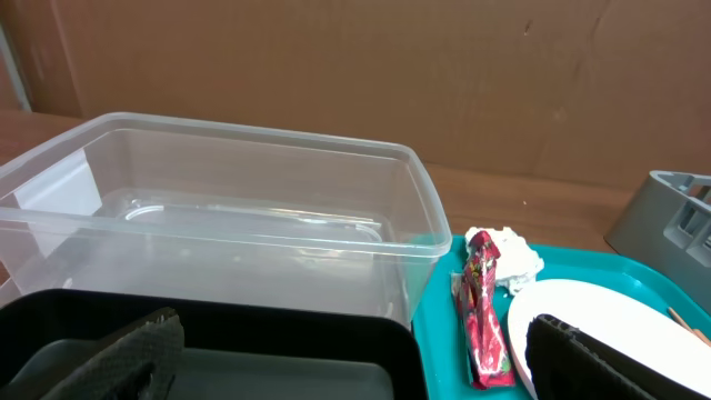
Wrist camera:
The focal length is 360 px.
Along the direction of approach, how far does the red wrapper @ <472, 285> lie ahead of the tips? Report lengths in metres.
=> Roughly 0.180 m.
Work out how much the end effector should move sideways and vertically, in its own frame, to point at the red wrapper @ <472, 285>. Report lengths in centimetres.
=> It's 10.2 cm right and 13.3 cm down in the gripper's frame.
